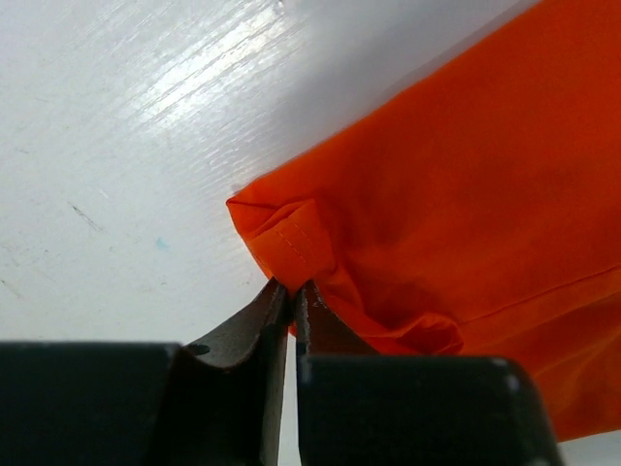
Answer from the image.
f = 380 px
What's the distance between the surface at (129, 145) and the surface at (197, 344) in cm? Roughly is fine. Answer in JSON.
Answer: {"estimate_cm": 10}
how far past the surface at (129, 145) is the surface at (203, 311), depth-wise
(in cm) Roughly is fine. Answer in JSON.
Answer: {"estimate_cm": 4}
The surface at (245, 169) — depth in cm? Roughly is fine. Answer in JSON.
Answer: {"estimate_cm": 15}
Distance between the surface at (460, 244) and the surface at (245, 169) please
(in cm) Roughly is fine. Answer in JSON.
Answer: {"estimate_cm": 9}
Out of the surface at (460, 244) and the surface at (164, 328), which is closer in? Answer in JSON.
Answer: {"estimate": "surface at (460, 244)"}
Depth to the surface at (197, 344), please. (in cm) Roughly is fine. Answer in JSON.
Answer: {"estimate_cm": 8}
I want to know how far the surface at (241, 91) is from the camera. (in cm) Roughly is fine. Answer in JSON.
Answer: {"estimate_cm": 13}
